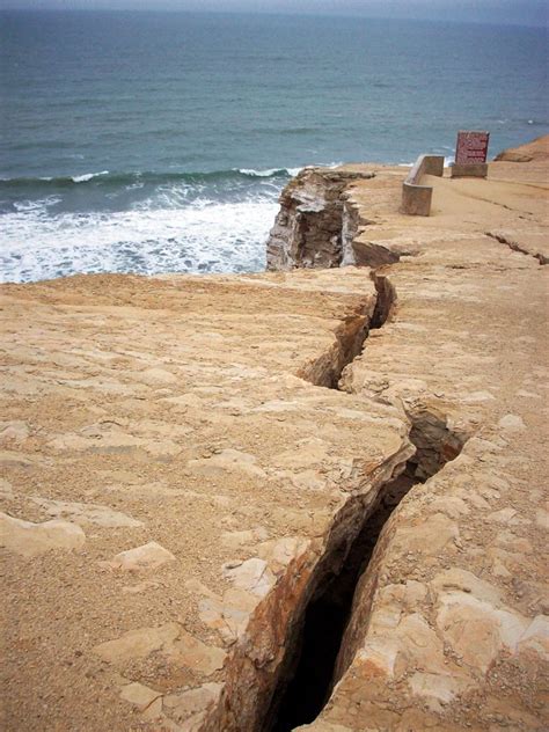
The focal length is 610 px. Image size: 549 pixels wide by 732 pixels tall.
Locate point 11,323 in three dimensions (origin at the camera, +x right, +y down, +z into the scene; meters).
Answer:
(-2.24, -0.36, 5.22)

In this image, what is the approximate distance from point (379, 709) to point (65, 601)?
1.30 meters

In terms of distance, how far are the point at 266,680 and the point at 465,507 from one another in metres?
1.35

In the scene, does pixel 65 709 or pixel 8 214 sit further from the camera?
pixel 8 214

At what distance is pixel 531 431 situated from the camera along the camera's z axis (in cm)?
395

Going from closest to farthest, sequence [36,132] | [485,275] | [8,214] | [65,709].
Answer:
[65,709]
[485,275]
[8,214]
[36,132]

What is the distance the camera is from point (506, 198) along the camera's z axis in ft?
34.9

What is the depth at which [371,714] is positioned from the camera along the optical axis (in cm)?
227

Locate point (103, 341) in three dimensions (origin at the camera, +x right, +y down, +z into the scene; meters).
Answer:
(-1.38, -0.20, 4.94)

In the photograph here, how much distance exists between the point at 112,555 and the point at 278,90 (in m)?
55.5

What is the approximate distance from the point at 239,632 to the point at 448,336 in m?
3.58

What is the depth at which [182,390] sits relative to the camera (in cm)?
418

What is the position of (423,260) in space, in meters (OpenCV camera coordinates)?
(1.77, -1.26, 7.29)

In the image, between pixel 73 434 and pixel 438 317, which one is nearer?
pixel 73 434

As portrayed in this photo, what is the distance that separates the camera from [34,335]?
497 centimetres

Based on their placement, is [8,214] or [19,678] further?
[8,214]

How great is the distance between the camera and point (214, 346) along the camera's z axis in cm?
498

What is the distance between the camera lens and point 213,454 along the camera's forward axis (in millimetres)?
3525

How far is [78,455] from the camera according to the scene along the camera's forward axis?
3441mm

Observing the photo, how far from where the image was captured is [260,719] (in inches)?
112

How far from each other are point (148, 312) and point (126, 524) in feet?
10.1

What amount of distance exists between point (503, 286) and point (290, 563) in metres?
4.69

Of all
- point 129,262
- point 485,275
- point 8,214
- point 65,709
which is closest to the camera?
point 65,709
